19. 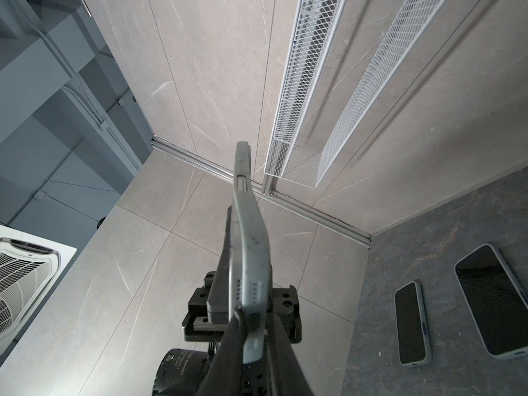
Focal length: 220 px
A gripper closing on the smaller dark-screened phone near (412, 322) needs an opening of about 0.064 m.
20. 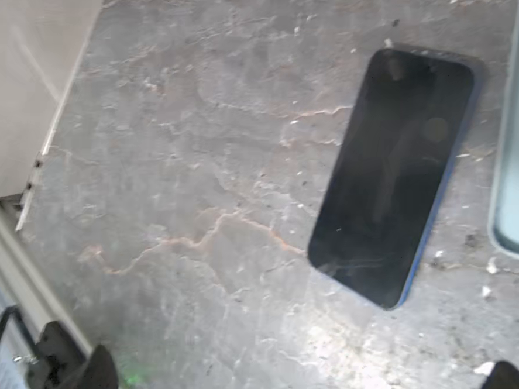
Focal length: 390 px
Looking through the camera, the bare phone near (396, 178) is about 0.247 m away.
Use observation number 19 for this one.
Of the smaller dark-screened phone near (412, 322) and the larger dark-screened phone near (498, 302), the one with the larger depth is the smaller dark-screened phone.
